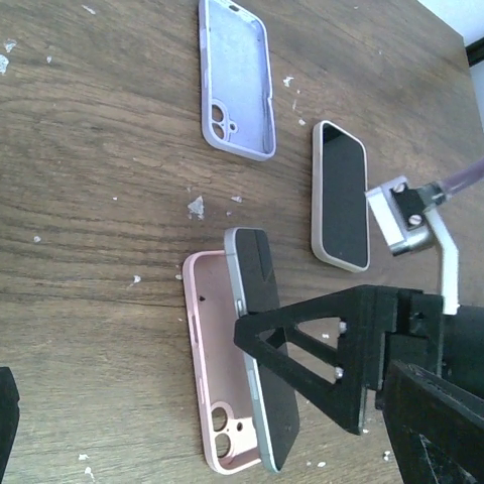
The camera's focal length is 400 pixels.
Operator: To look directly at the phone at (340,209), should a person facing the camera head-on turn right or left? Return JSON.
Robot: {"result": "left"}
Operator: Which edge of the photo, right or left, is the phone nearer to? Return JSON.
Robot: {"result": "right"}
